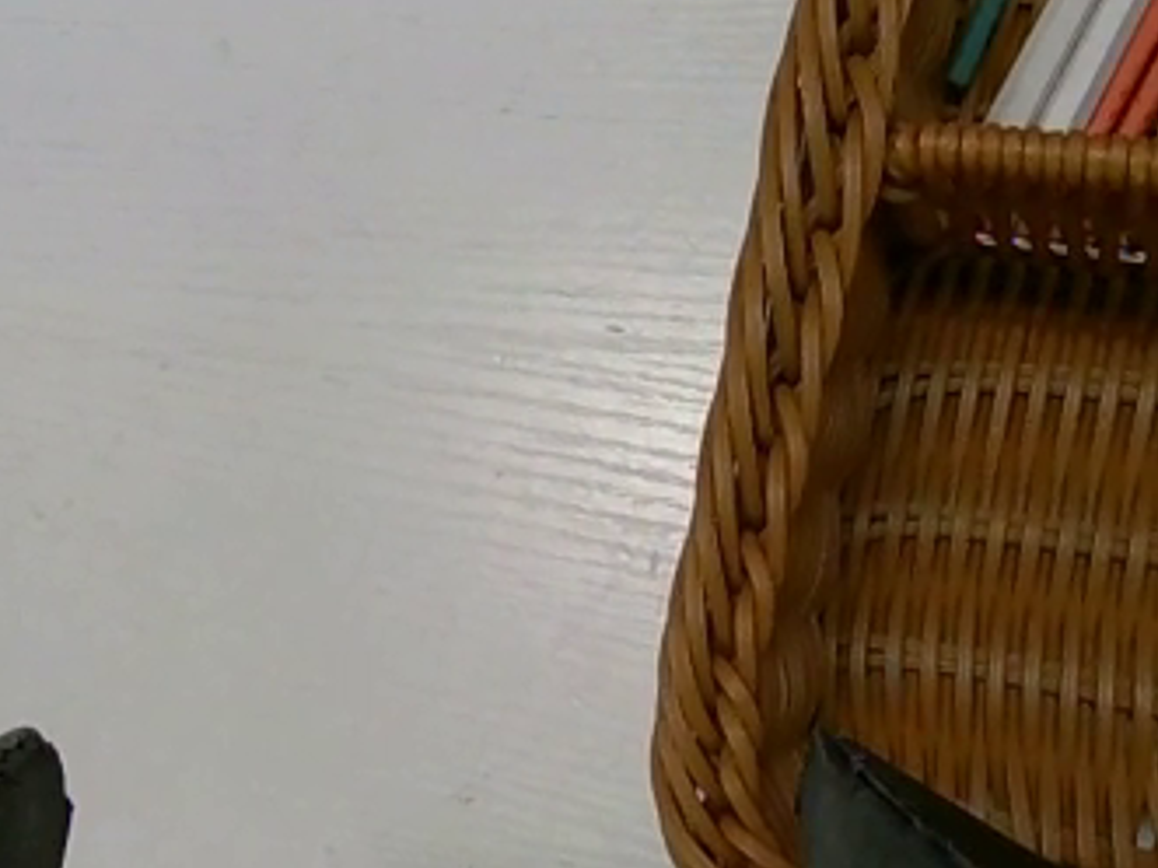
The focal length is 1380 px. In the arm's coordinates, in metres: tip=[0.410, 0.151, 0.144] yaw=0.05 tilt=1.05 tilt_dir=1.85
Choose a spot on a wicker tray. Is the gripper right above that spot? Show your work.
Wicker tray: at (767, 453)
Where the gripper would land: (695, 775)
Offset right in the image ≈ 0.025 m
Offset up in the image ≈ 0.049 m
Image right, in the arm's axes = (cos(yaw), sin(yaw)) = (cos(0.05), sin(0.05)) = (0.999, 0.050)
Image up, in the arm's axes = (-sin(yaw), cos(yaw)) = (-0.050, 0.999)
Move = offset right * image right + offset up * image up = 0.025 * (0.999, 0.050) + 0.049 * (-0.050, 0.999) = (0.023, 0.050) m
Target = tip + move = (0.410, 0.151) + (0.023, 0.050) = (0.433, 0.201) m
Distance to move = sqrt(0.023^2 + 0.050^2) = 0.055 m
Lined up (within 0.02 m)? 0.055 >= 0.02, so no
